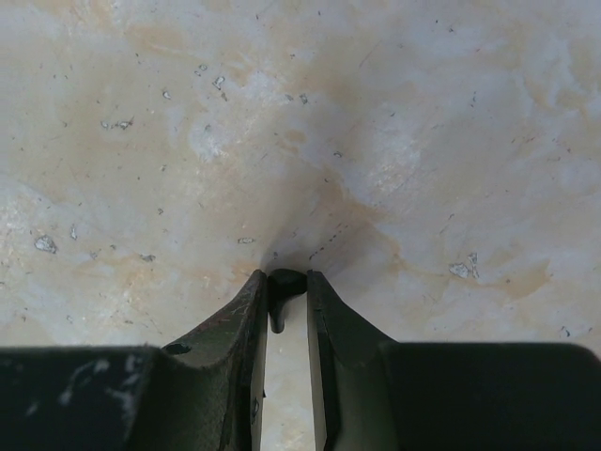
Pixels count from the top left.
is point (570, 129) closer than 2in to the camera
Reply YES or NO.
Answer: NO.
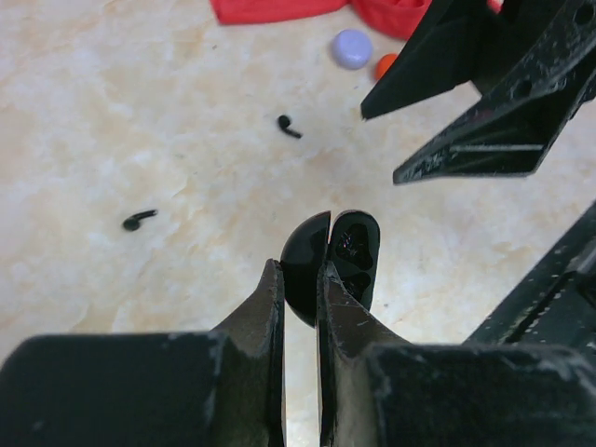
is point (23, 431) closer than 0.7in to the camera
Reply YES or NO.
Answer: NO.
